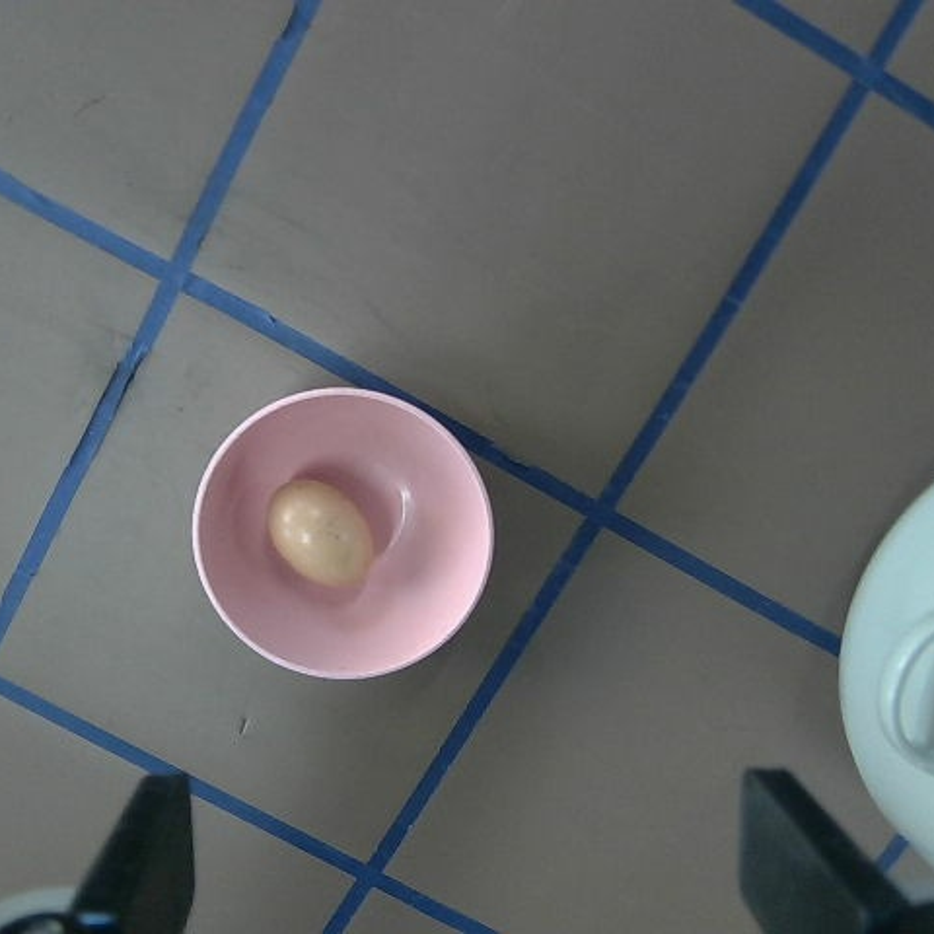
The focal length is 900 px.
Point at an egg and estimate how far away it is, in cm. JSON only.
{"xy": [318, 530], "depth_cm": 42.4}
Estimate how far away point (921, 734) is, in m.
0.360
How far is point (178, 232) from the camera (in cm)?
43.4
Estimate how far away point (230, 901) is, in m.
0.503
